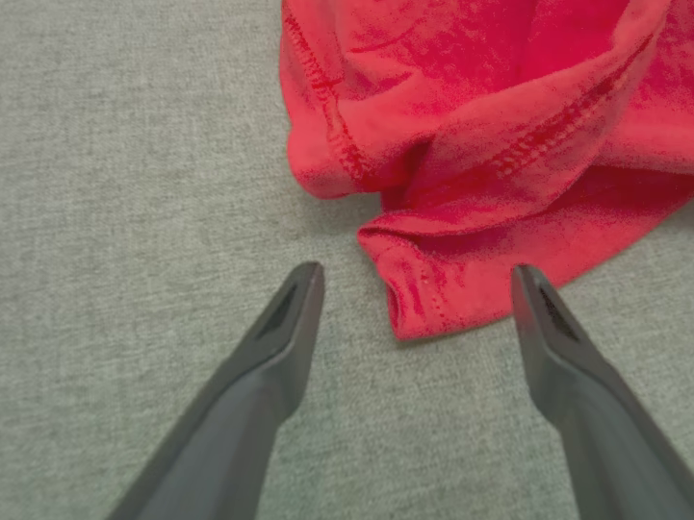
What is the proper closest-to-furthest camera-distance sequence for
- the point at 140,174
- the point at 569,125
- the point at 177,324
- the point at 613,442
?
the point at 613,442, the point at 569,125, the point at 177,324, the point at 140,174

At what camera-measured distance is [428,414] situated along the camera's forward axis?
4.45 inches

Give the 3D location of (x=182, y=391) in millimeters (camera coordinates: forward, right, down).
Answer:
(113, -38, 30)

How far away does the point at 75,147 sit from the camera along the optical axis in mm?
145

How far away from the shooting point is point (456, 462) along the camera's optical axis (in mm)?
109

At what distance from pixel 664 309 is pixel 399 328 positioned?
0.081 metres

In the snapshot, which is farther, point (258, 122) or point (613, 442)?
point (258, 122)

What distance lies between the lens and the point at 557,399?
0.248ft

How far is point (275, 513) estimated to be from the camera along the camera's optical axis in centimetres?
10.3

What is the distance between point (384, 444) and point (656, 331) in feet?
0.276

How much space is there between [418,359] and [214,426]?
0.061m

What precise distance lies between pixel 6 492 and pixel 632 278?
6.45 inches

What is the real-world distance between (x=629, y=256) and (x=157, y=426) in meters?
0.136

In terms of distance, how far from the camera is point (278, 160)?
14.5cm

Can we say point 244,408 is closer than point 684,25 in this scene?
Yes

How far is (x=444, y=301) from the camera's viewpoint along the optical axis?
11.9 cm

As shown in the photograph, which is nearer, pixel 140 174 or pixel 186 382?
pixel 186 382

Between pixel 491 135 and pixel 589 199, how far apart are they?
0.054 metres

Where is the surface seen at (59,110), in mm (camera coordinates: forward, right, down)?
(153, -88, -47)

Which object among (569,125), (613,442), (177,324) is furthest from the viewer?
(177,324)

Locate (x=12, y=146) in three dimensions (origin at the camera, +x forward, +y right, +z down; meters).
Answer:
(0.145, -0.097, -0.033)

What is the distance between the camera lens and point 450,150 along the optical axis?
0.107 metres

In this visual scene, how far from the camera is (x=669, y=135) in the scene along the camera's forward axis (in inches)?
4.72
